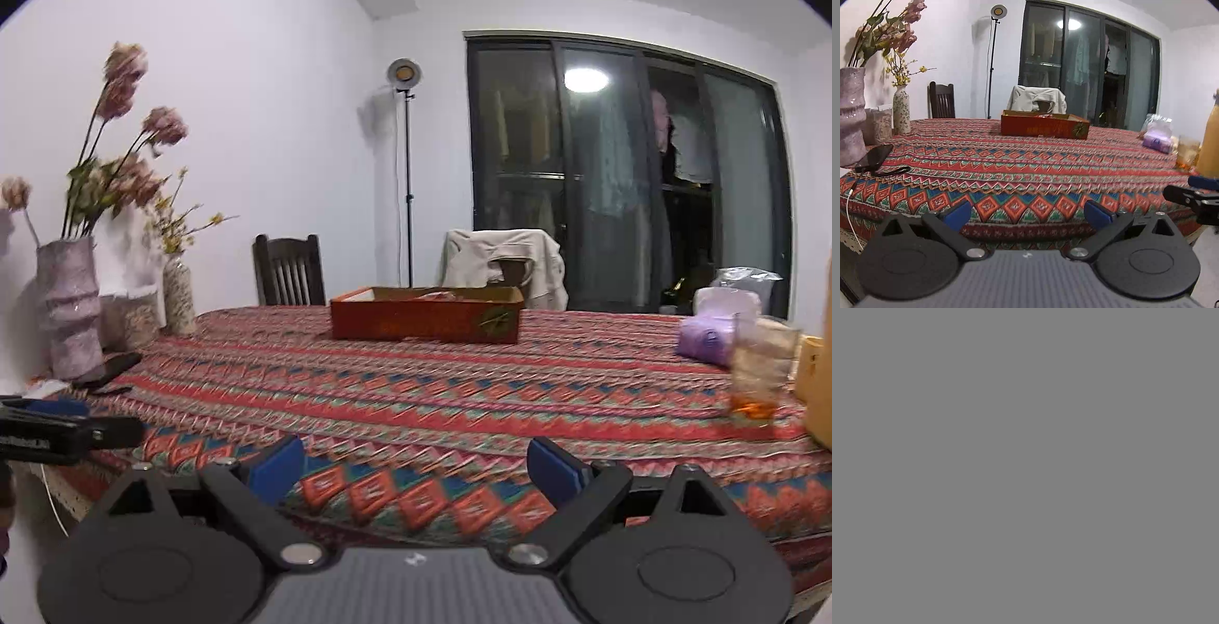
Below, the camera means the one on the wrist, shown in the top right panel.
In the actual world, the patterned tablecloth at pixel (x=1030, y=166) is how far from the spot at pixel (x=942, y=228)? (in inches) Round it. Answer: 12in
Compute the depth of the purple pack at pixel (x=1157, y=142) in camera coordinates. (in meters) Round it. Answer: 0.59m
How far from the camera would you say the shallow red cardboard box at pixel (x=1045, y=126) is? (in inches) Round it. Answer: 24in
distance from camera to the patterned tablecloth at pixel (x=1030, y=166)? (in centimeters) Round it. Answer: 36cm
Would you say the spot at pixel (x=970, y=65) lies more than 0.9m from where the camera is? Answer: yes
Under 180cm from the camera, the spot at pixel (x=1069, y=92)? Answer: no
